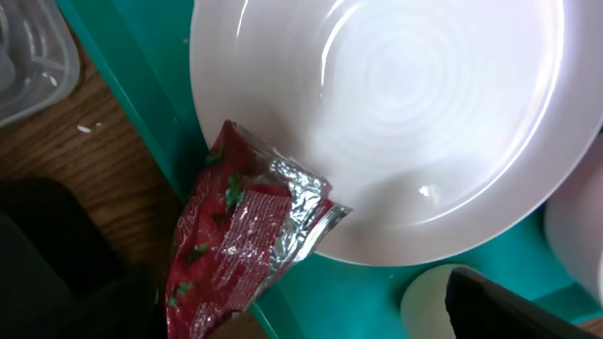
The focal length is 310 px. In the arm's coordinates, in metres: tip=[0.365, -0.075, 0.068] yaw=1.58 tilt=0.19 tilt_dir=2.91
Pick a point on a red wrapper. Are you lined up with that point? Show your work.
Red wrapper: pixel (260, 215)
Where the gripper would land: (296, 232)
Error right in the image ≈ -0.015 m
Error up in the image ≈ 0.008 m
Image right, in the arm's axes = (cos(yaw), sin(yaw)) = (cos(1.58), sin(1.58)) = (-0.009, 1.000)
Image up, in the arm's axes = (-sin(yaw), cos(yaw)) = (-1.000, -0.009)
Move = error right × image right + error up × image up = -0.015 × (-0.009, 1.000) + 0.008 × (-1.000, -0.009) = (-0.008, -0.015) m
Goal = tip + move = (0.365, -0.075) + (-0.008, -0.015) = (0.357, -0.090) m
Length of the move = √((-0.008)² + (-0.015)²) = 0.017 m
Lined up (within 0.02 m)? 0.017 < 0.02, so yes
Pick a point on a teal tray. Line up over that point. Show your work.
Teal tray: pixel (334, 299)
Where the gripper would land: (296, 232)
Error right in the image ≈ 0.024 m
Error up in the image ≈ -0.069 m
Image right, in the arm's axes = (cos(yaw), sin(yaw)) = (cos(1.58), sin(1.58)) = (-0.009, 1.000)
Image up, in the arm's axes = (-sin(yaw), cos(yaw)) = (-1.000, -0.009)
Move = error right × image right + error up × image up = 0.024 × (-0.009, 1.000) + (-0.069) × (-1.000, -0.009) = (0.069, 0.025) m
Goal = tip + move = (0.365, -0.075) + (0.069, 0.025) = (0.434, -0.050) m
Length of the move = √(0.069² + 0.025²) = 0.073 m
Already lined up (within 0.02 m)? 0.073 ≥ 0.02, so no
